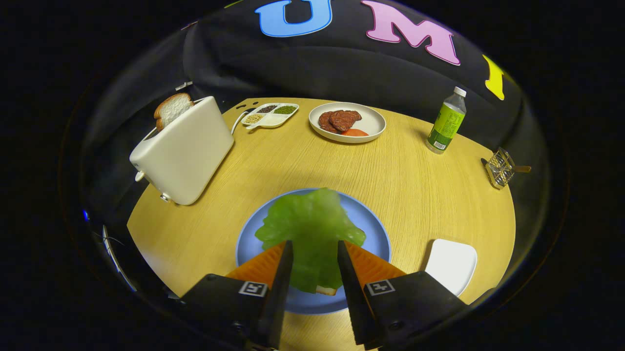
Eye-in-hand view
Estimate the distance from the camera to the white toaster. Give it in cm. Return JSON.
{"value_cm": 19.8}
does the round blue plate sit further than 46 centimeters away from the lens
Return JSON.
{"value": false}
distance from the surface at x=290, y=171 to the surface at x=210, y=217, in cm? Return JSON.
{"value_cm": 18.3}
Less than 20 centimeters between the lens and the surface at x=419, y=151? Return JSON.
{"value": false}
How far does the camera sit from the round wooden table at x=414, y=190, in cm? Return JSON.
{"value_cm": 26.1}
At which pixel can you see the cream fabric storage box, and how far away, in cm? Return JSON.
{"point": null, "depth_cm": null}
